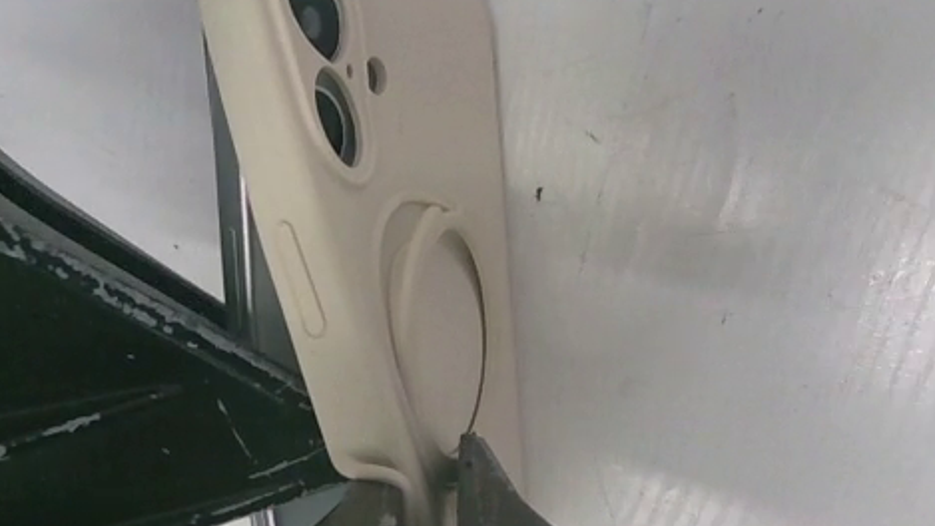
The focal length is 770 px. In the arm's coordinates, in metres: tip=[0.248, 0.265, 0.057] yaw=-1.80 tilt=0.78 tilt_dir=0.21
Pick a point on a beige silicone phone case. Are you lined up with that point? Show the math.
Beige silicone phone case: pixel (383, 244)
Where the gripper would land if lowered vertically: (478, 412)
Gap right in the image ≈ -0.003 m
Gap up in the image ≈ 0.038 m
Image right, in the arm's axes = (cos(yaw), sin(yaw)) = (cos(-1.80), sin(-1.80)) = (-0.227, -0.974)
Image up, in the arm's axes = (-sin(yaw), cos(yaw)) = (0.974, -0.227)
Move = gap right × image right + gap up × image up = -0.003 × (-0.227, -0.974) + 0.038 × (0.974, -0.227) = (0.038, -0.006) m
New position = tip + move = (0.248, 0.265) + (0.038, -0.006) = (0.286, 0.259) m
Distance to move = √(0.038² + (-0.006)²) = 0.038 m
Lined up (within 0.02 m)? 0.038 ≥ 0.02, so no
